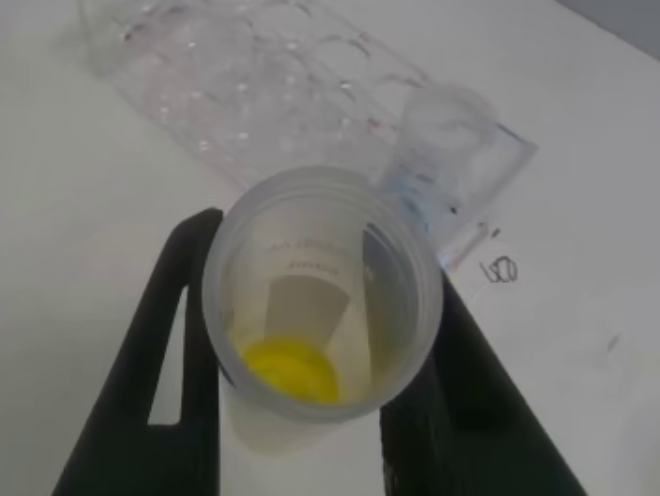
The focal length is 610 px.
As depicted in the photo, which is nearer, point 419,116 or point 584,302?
point 419,116

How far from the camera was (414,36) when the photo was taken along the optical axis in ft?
1.360

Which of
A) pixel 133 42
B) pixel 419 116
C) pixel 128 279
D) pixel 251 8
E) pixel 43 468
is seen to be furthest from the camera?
pixel 251 8

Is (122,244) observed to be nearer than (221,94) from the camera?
Yes

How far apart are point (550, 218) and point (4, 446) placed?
30.6cm

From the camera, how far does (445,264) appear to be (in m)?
0.330

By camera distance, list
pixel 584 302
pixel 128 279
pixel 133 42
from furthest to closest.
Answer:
1. pixel 133 42
2. pixel 584 302
3. pixel 128 279

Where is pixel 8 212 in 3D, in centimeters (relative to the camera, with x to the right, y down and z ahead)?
(-18.0, -2.0, 31.9)

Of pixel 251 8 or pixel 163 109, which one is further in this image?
pixel 251 8

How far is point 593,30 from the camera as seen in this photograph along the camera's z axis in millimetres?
429

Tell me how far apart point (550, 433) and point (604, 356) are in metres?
0.051

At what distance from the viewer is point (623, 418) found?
1.000ft

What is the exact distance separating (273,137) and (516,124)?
0.147 metres

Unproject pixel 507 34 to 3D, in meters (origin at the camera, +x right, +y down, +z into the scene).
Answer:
(0.114, -0.140, 0.422)

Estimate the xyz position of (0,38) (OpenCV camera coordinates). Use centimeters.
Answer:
(-21.9, -14.0, 38.0)

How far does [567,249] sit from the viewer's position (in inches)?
13.61

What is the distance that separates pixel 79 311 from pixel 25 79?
0.169 metres

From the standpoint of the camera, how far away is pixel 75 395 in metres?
0.277

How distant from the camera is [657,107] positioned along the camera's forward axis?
0.401m

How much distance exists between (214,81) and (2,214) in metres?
0.148

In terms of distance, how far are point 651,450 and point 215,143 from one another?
0.886 feet

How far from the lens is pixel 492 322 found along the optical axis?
321 mm

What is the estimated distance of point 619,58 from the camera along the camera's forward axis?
0.419 m
